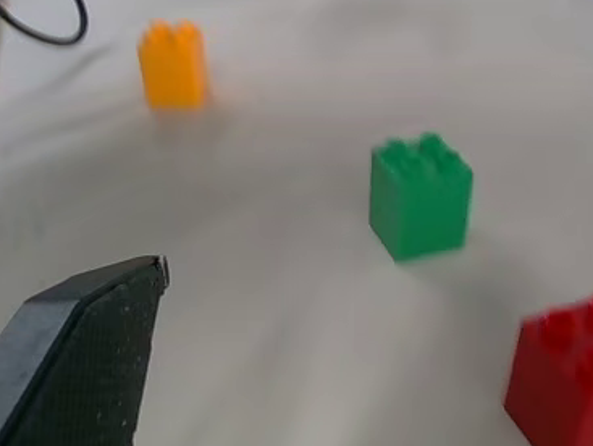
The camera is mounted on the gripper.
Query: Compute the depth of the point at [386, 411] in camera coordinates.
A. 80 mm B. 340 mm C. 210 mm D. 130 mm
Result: C
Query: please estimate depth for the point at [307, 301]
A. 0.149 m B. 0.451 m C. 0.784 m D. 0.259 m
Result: D
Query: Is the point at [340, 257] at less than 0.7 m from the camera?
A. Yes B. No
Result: A
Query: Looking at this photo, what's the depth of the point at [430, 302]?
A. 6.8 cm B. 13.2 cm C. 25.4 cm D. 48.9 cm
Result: C
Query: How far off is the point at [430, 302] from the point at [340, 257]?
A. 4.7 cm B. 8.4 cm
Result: A
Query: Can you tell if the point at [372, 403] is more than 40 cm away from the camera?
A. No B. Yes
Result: A
